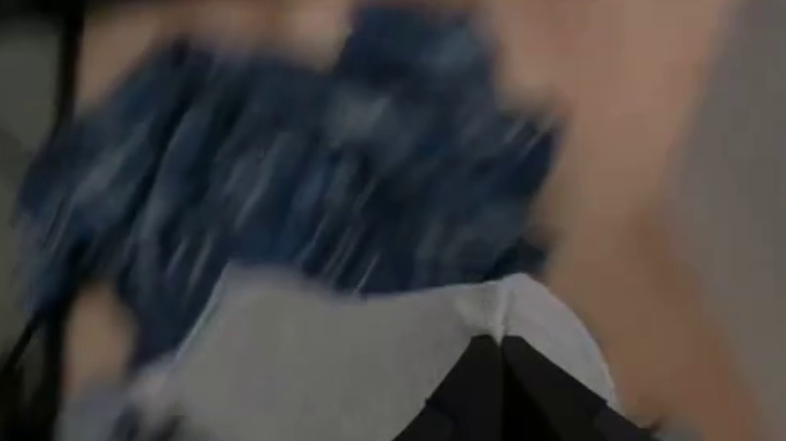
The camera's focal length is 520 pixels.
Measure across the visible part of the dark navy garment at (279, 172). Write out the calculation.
True span ≈ 40.8 cm
Endpoints: (21, 234), (524, 115)
Span in the image = √((524 - 21)² + (234 - 115)²) = 517 px
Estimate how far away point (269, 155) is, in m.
0.328
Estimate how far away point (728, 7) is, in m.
0.480
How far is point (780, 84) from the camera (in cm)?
24.5
